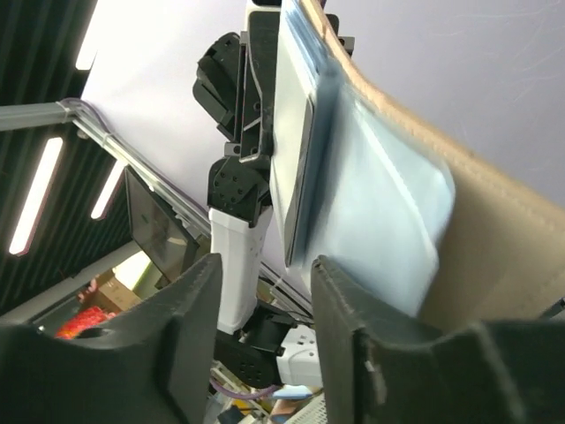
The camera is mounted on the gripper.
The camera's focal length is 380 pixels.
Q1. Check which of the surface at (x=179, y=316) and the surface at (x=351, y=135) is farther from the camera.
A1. The surface at (x=351, y=135) is further.

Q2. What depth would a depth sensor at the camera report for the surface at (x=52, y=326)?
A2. Looks like 3802 mm.

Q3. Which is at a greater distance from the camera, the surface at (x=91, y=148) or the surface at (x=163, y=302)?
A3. The surface at (x=91, y=148), I'd say.

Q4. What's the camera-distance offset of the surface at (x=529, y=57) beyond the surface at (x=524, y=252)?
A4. It's 466 mm deeper.

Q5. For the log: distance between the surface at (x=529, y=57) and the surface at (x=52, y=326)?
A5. It's about 4453 mm.

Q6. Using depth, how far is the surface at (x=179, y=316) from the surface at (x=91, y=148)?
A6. Just about 3534 mm.

